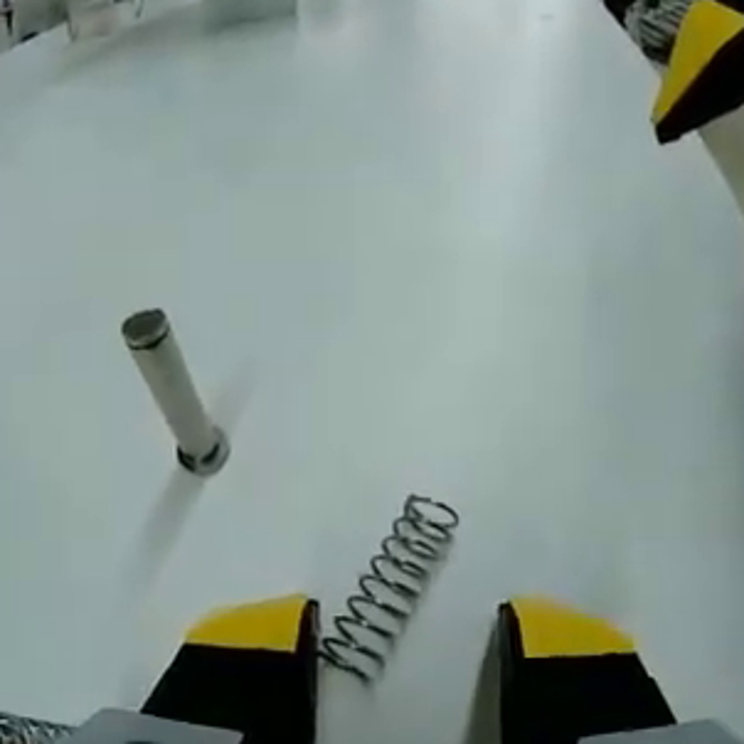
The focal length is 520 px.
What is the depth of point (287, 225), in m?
0.235
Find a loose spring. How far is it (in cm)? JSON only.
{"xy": [390, 582], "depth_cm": 13.2}
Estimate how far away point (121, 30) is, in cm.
60.9
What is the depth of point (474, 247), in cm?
23.0
